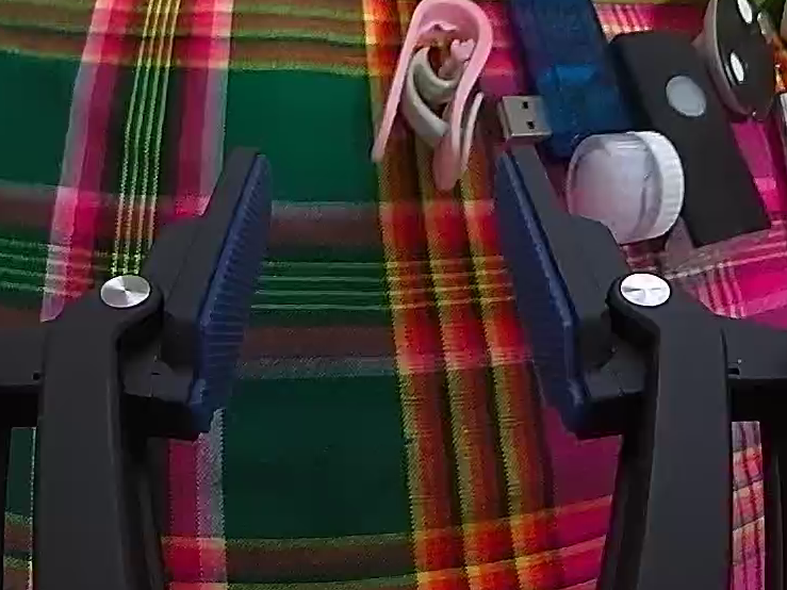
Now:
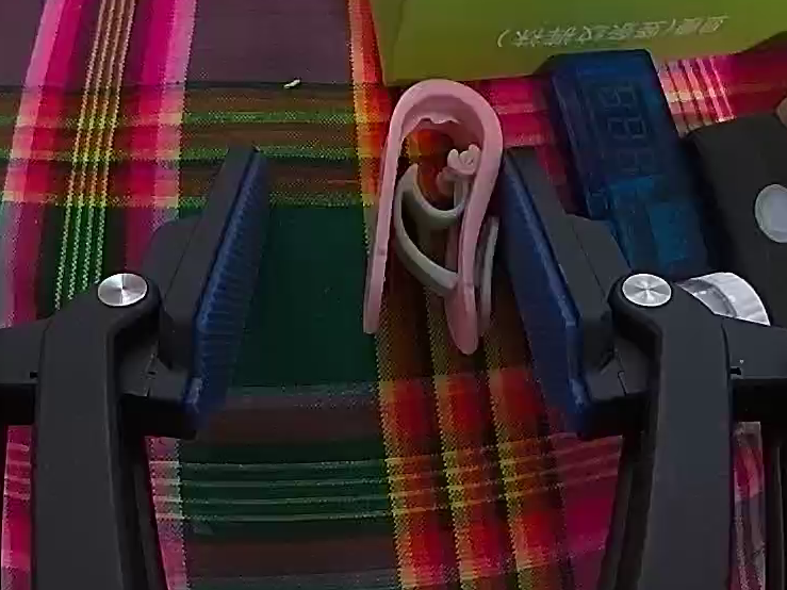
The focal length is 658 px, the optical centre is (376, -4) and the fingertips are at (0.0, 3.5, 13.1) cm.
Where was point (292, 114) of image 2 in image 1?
[316, 10]
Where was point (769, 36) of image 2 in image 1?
out of view
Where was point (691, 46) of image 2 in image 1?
out of view
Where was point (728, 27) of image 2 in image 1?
out of view
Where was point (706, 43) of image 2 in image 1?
out of view
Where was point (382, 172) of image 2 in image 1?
[397, 58]
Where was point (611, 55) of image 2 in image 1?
out of view
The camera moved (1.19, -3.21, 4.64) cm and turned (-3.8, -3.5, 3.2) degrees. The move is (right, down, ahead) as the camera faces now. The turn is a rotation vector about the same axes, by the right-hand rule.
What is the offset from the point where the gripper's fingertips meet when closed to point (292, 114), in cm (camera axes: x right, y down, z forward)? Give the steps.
In image 1: (316, 10)
Lens distortion: small
With the camera's turn undone = (316, 10) rotated by (3.8, 3.5, -3.2) degrees = (356, -31)
Shift in y = -31 - 114 = -145 px
Pixels from centre = -31 - (-4) = -27 px
Depth = (focal length * move down - pixels from centre * move ahead) / shift = (658 * (-3.21) - (-27) * 4.64) / (-145) = (-2112.18 - (-125.28)) / (-145) = -1986.9 / (-145) = 13.7 cm
Right of the camera = (x - centre x) * depth / focal length = (292 - 376) * 13.7 / 658 = -1.7 cm
Down from the camera = (y - centre y) * depth / focal length = (114 - (-4)) * 13.7 / 658 = 2.5 cm
From the fingertips = (right, down, depth) - fingertips = (-1.7, 2.5, 13.7) - (0.0, 3.5, 13.1) = (-1.7, -1.0, 0.6) cm
Between the fingers? maybe
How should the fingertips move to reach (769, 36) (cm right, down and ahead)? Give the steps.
In image 1: out of view, so can't triangulate
Estimated depth ~ 15.1 cm
Right of the camera ~ 10.3 cm
Down from the camera ~ 1.1 cm
From the fingertips = (right, down, depth) - fingertips = (10.3, 1.1, 15.1) - (0.0, 3.5, 13.1) = (10.3, -2.4, 2.0) cm
Between the fingers? no
